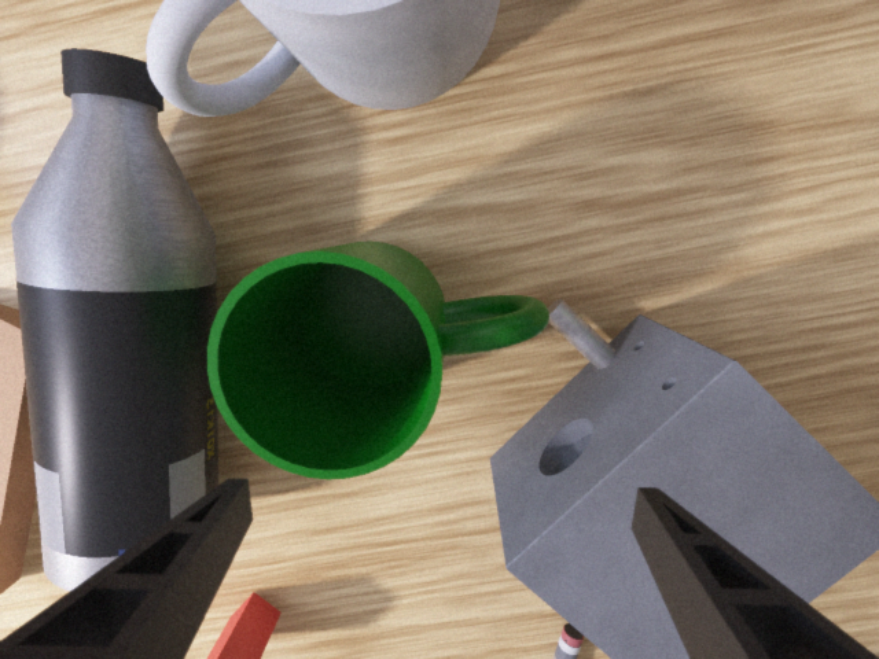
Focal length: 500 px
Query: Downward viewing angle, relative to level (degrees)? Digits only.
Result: 78
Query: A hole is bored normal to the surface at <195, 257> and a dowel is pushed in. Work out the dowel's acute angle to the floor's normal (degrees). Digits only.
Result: 78
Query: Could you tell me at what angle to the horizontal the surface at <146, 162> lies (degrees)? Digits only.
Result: 61
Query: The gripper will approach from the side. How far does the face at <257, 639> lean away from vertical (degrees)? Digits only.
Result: 0
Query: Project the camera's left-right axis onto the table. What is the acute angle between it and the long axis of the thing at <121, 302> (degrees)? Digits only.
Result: 85
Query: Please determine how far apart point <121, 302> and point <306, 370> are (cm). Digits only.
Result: 7
